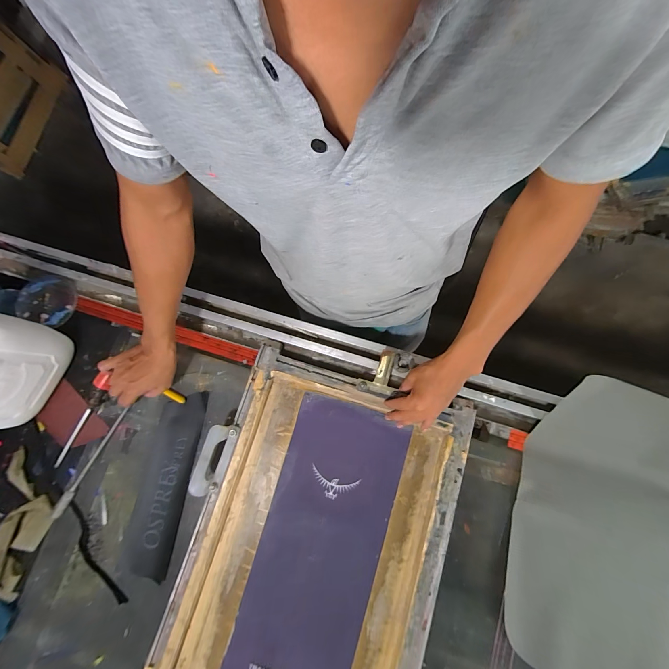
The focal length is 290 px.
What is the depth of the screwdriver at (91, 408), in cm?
54.4
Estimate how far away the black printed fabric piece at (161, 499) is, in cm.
54.6
